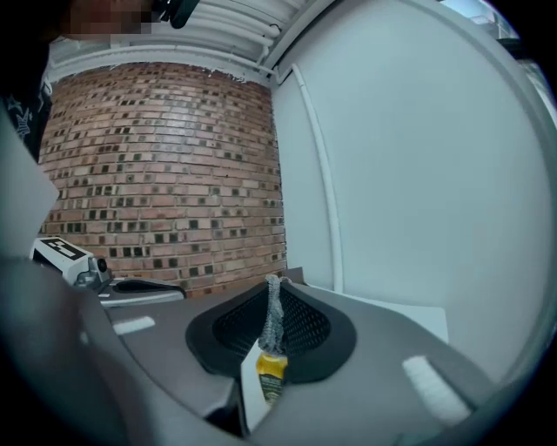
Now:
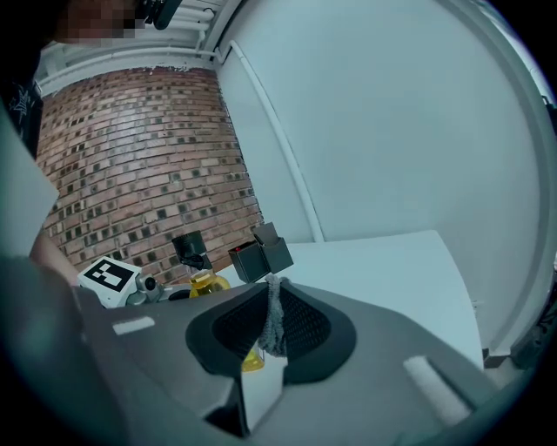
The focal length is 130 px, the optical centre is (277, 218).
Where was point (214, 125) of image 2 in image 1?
[261, 147]
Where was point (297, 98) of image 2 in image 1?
[352, 149]
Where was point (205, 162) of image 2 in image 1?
[246, 183]
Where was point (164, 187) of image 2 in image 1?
[201, 199]
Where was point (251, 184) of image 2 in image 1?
[283, 213]
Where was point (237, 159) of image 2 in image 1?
[275, 186]
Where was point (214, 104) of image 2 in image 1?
[265, 125]
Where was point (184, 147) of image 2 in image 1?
[230, 163]
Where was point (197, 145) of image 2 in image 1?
[242, 163]
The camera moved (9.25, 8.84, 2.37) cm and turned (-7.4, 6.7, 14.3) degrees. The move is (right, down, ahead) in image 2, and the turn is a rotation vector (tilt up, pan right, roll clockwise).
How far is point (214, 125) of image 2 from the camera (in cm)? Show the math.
Match in image 1: (261, 147)
Lens distortion: too large to triangulate
Estimated depth ≈ 73.9 cm
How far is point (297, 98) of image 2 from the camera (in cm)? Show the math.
Match in image 1: (352, 149)
Lens distortion: too large to triangulate
Estimated depth ≈ 43.0 cm
